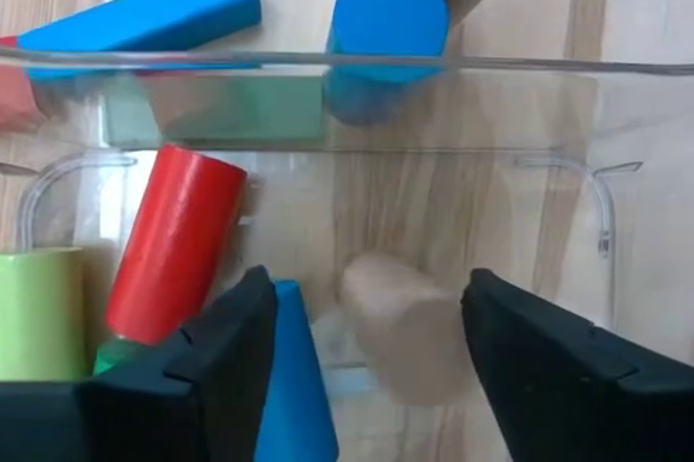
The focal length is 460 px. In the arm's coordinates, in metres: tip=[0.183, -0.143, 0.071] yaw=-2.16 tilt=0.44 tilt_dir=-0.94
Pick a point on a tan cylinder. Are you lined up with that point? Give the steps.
Tan cylinder: at (408, 347)
Going straight down, the gripper lands at: (327, 274)
Gap right in the image ≈ 0.012 m
Gap up in the image ≈ -0.014 m
Image right, in the arm's axes = (cos(yaw), sin(yaw)) = (cos(-2.16), sin(-2.16)) = (-0.556, -0.831)
Image up, in the arm's axes = (-sin(yaw), cos(yaw)) = (0.831, -0.556)
Move = gap right * image right + gap up * image up = 0.012 * (-0.556, -0.831) + (-0.014) * (0.831, -0.556) = (-0.018, -0.002) m
Goal = tip + move = (0.183, -0.143) + (-0.018, -0.002) = (0.165, -0.145) m
Distance to move = sqrt((-0.018)^2 + (-0.002)^2) = 0.018 m
Lined up (within 0.02 m)? 0.018 < 0.02, so yes
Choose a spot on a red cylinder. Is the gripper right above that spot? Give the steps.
Red cylinder: at (195, 186)
Going straight down, the gripper lands at: (327, 274)
Gap right in the image ≈ -0.045 m
Gap up in the image ≈ 0.029 m
Image right, in the arm's axes = (cos(yaw), sin(yaw)) = (cos(-2.16), sin(-2.16)) = (-0.556, -0.831)
Image up, in the arm's axes = (-sin(yaw), cos(yaw)) = (0.831, -0.556)
Move = gap right * image right + gap up * image up = -0.045 * (-0.556, -0.831) + 0.029 * (0.831, -0.556) = (0.049, 0.021) m
Goal = tip + move = (0.183, -0.143) + (0.049, 0.021) = (0.232, -0.122) m
Distance to move = sqrt(0.049^2 + 0.021^2) = 0.053 m
Lined up (within 0.02 m)? 0.053 >= 0.02, so no
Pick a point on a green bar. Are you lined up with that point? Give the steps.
Green bar: at (30, 302)
Going straight down, the gripper lands at: (327, 274)
Gap right in the image ≈ -0.092 m
Gap up in the image ≈ -0.005 m
Image right, in the arm's axes = (cos(yaw), sin(yaw)) = (cos(-2.16), sin(-2.16)) = (-0.556, -0.831)
Image up, in the arm's axes = (-sin(yaw), cos(yaw)) = (0.831, -0.556)
Move = gap right * image right + gap up * image up = -0.092 * (-0.556, -0.831) + (-0.005) * (0.831, -0.556) = (0.047, 0.079) m
Goal = tip + move = (0.183, -0.143) + (0.047, 0.079) = (0.230, -0.064) m
Distance to move = sqrt(0.047^2 + 0.079^2) = 0.092 m
Lined up (within 0.02 m)? 0.092 >= 0.02, so no
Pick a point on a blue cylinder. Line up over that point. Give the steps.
Blue cylinder: at (392, 13)
Going straight down, the gripper lands at: (327, 274)
Gap right in the image ≈ 0.007 m
Gap up in the image ≈ 0.069 m
Image right, in the arm's axes = (cos(yaw), sin(yaw)) = (cos(-2.16), sin(-2.16)) = (-0.556, -0.831)
Image up, in the arm's axes = (-sin(yaw), cos(yaw)) = (0.831, -0.556)
Move = gap right * image right + gap up * image up = 0.007 * (-0.556, -0.831) + 0.069 * (0.831, -0.556) = (0.053, -0.044) m
Goal = tip + move = (0.183, -0.143) + (0.053, -0.044) = (0.236, -0.187) m
Distance to move = sqrt(0.053^2 + (-0.044)^2) = 0.069 m
Lined up already (within 0.02 m)? 0.069 >= 0.02, so no
